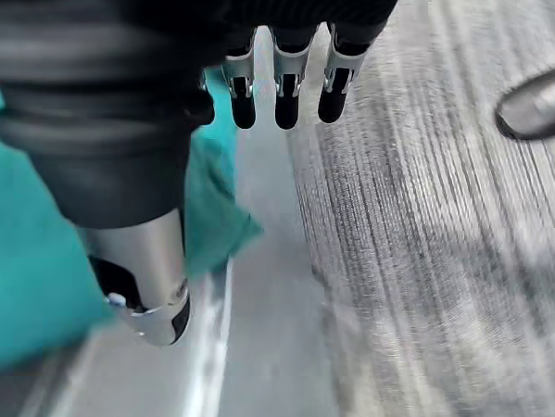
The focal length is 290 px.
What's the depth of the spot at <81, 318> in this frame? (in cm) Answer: 11.5 centimeters.
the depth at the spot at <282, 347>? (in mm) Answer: Depth: 222 millimeters.
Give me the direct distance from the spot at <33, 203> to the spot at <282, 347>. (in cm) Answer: Roughly 18.5 centimeters in a straight line.
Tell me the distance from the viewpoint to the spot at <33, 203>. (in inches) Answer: Roughly 4.5 inches from the viewpoint.
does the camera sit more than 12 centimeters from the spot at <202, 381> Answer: yes
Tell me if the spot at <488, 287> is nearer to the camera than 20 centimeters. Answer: no
